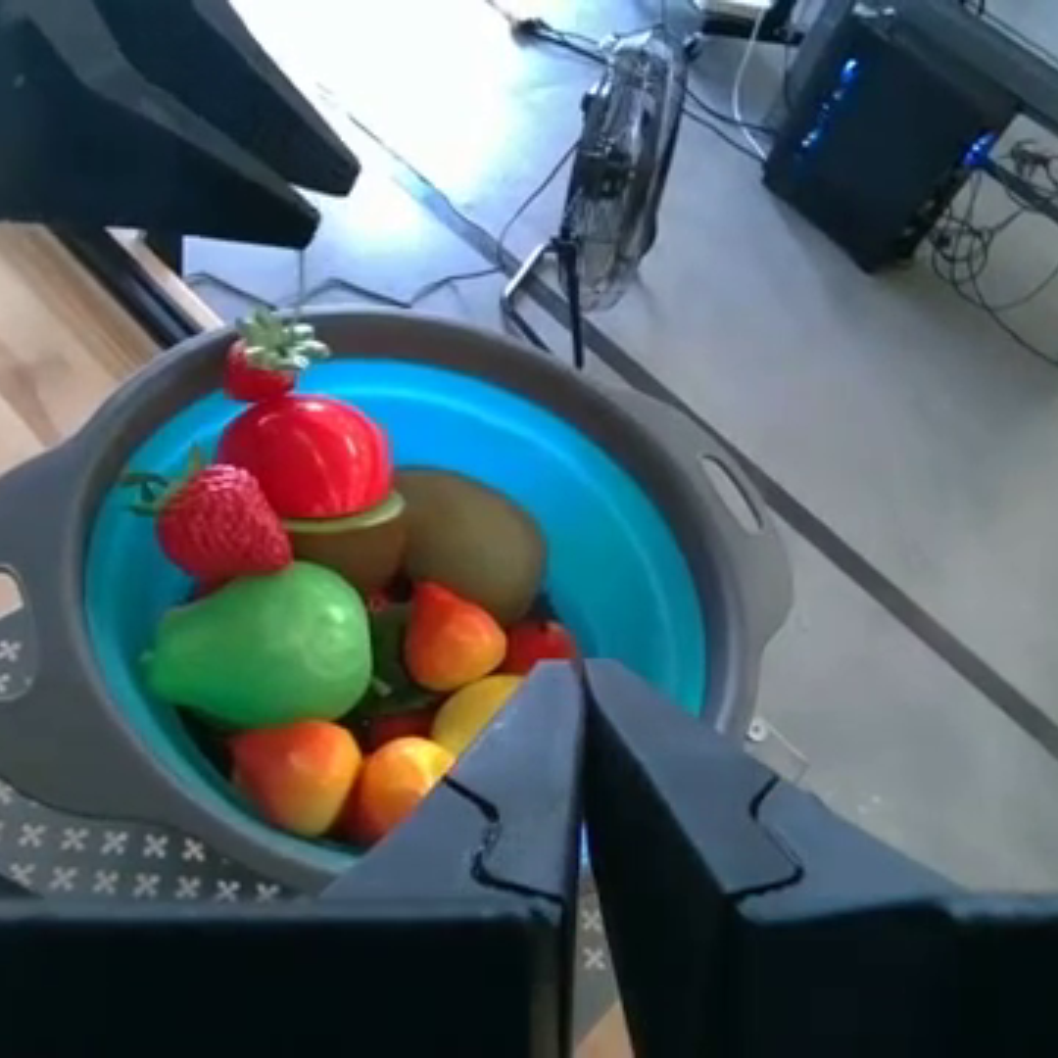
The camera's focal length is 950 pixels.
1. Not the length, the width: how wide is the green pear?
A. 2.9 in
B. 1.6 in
B
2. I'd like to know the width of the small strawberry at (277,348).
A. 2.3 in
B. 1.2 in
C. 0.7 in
B
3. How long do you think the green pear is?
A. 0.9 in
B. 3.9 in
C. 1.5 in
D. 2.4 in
D
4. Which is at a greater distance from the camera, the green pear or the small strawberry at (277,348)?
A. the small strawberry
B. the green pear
A
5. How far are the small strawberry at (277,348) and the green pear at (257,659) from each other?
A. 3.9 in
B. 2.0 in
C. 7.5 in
A
